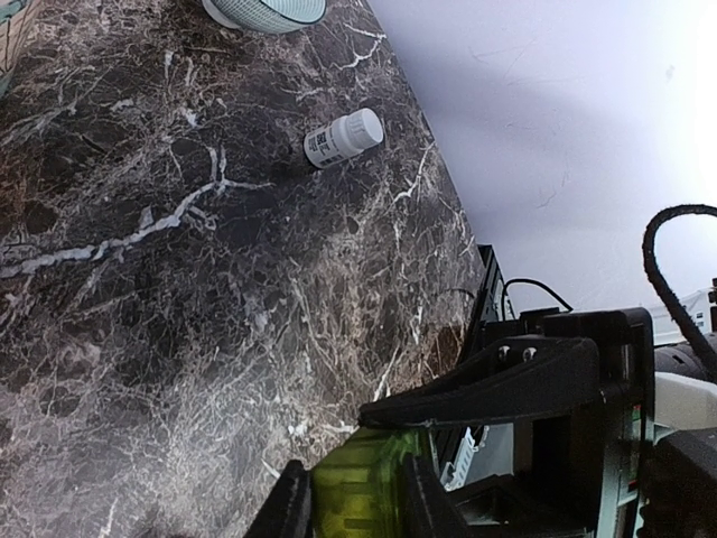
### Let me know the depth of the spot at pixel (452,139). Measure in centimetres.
59.7 cm, roughly.

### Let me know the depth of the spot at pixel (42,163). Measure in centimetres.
13.9 cm, roughly.

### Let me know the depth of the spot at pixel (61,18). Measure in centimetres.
14.2 cm, roughly.

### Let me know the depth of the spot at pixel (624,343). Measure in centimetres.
10.5 cm, roughly.

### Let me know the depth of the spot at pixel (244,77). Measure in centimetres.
25.6 cm, roughly.

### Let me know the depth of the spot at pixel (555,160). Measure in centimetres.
54.8 cm, roughly.

